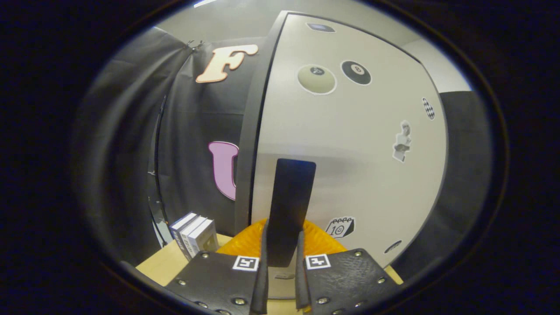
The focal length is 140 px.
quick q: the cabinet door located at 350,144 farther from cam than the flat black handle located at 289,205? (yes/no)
yes
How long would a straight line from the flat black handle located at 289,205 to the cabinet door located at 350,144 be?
about 9.2 cm
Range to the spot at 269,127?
about 12.9 cm
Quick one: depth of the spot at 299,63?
about 12.3 cm
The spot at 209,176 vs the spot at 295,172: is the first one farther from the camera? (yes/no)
yes
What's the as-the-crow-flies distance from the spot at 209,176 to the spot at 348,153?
about 54.8 cm
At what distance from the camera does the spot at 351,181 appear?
about 14.1 cm
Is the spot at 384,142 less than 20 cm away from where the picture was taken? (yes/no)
yes
